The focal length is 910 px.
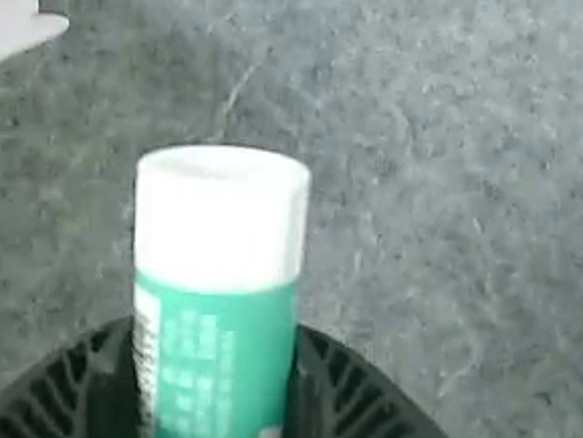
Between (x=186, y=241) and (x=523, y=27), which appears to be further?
(x=523, y=27)

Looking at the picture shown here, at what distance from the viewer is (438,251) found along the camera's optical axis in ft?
0.87

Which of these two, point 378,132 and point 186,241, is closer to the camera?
point 186,241

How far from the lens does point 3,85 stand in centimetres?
27.0

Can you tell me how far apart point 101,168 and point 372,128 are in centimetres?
8.1

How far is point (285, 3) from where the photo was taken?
0.924ft

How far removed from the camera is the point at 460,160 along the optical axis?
0.27 meters

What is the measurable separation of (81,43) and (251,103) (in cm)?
5.5

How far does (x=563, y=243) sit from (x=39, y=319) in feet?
0.50

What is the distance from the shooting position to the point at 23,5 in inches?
10.56

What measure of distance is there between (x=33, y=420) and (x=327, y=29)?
0.20m

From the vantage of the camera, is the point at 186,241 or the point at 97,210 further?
the point at 97,210

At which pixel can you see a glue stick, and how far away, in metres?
(204,414), 0.119 metres

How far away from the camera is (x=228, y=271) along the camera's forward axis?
0.12 m

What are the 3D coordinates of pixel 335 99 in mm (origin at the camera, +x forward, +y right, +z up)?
(275, 13, 36)

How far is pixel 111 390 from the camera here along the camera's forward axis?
119 millimetres

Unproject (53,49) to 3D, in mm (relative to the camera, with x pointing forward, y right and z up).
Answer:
(274, -72, 51)

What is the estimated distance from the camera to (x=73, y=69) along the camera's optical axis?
0.27 meters
